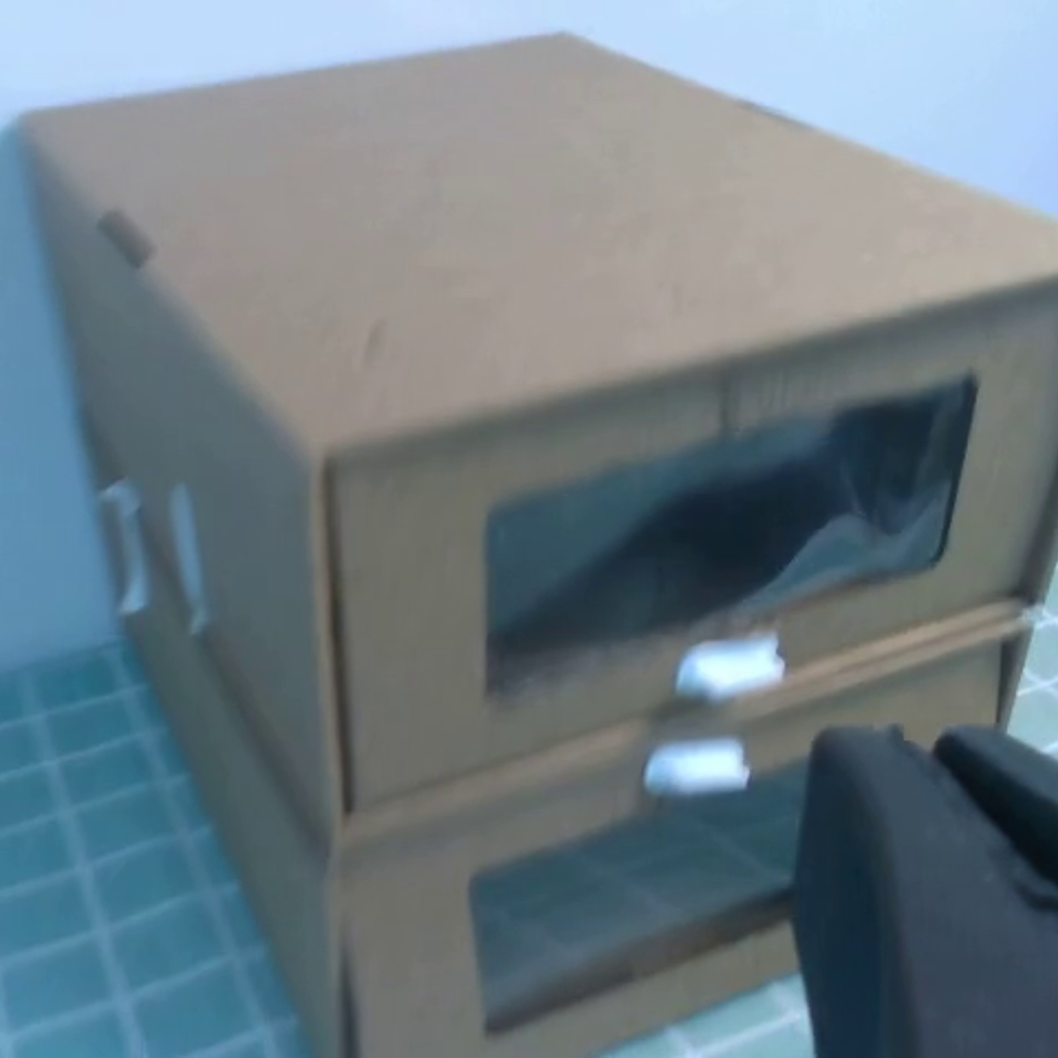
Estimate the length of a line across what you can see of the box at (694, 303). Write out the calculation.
Physical size ~ 34.5 cm
Endpoints: (139, 491), (998, 201)
Apparent size = sqrt((998 - 139)**2 + (491 - 201)**2) = 907 px
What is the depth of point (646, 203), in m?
0.502
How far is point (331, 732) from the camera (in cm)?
39.5
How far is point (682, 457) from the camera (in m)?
0.402
